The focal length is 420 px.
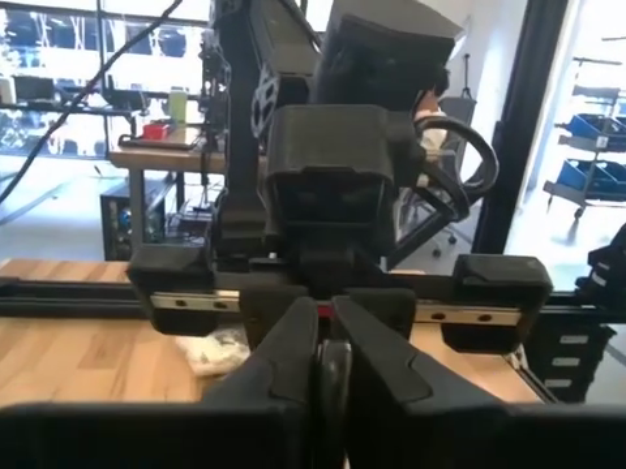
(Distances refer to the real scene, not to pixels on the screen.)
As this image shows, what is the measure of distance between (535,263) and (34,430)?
187 mm

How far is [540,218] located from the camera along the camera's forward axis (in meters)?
4.008

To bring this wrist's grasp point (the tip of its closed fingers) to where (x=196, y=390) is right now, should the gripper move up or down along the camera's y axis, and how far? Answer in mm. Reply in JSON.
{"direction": "down", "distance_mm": 151}

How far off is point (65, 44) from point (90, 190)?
1303 millimetres

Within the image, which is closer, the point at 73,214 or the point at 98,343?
the point at 98,343

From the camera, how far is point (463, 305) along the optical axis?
18.8cm

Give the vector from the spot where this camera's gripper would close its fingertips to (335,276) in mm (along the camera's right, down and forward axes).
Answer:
(6, -1, 80)

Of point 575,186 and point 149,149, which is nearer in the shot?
point 149,149

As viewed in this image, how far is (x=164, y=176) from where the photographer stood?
273.3 centimetres

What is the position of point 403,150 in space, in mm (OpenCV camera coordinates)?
(37, -35, 177)

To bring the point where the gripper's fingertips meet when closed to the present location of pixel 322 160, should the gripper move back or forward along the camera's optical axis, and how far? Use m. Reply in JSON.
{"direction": "forward", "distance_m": 0.052}

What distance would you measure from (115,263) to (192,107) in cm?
200.3

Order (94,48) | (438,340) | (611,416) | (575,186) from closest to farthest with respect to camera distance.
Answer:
(611,416) < (438,340) < (94,48) < (575,186)

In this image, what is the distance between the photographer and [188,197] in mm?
3042

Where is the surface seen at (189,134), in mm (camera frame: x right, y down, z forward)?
(-639, -515, 2156)

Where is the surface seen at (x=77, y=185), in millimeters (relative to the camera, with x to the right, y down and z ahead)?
(-2359, -490, 4091)

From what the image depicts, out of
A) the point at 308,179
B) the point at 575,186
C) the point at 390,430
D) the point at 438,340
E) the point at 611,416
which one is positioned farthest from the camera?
the point at 575,186

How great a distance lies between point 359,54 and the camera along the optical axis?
19.8 cm

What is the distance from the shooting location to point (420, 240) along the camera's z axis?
0.582 meters

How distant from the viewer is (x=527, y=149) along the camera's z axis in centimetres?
55.9

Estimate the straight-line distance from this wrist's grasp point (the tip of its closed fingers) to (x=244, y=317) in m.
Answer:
0.079

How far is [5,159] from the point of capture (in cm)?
405.9

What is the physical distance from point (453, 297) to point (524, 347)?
22.27 inches

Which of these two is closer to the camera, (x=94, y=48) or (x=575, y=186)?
(x=94, y=48)

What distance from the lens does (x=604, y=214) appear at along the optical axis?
4.030m

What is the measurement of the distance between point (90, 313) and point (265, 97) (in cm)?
44.1
